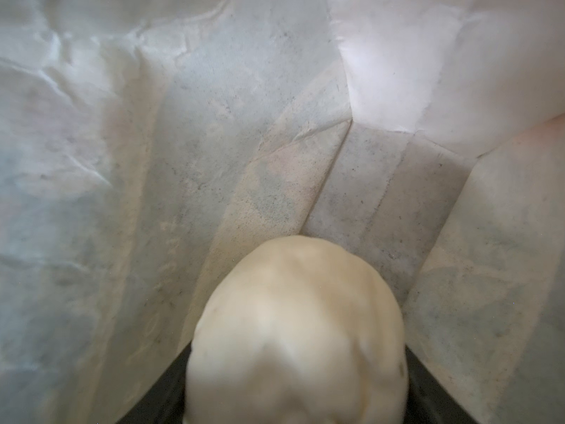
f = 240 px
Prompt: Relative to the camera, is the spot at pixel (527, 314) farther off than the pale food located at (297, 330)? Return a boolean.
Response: True

